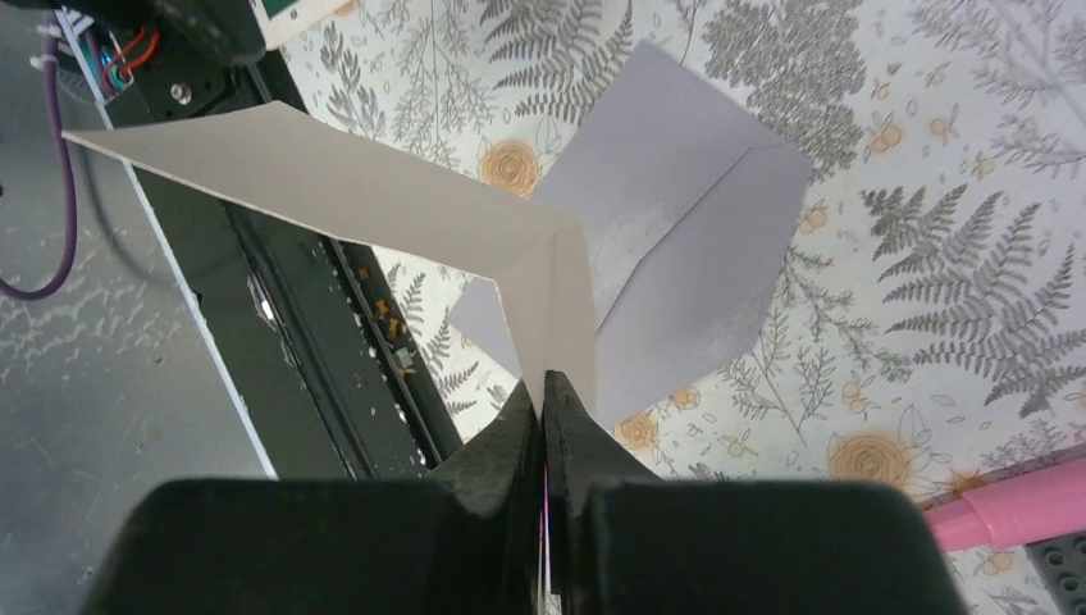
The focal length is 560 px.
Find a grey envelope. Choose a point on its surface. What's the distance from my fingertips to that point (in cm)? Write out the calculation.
Where the fingertips would meet: at (545, 382), depth: about 14.9 cm
Grey envelope: at (676, 178), depth: about 34.1 cm
Forward = object depth - fingertip depth = 34.1 - 14.9 = 19.2 cm
Right of the fingertips: about 8.0 cm
Down from the fingertips: about -10.2 cm
Distance = sqrt(forward^2 + right^2 + down^2) = sqrt(19.2^2 + 8.0^2 + (-10.2)^2) = 23.2 cm
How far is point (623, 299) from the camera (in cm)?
35.5
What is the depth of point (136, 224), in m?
0.43
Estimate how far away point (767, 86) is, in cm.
32.7
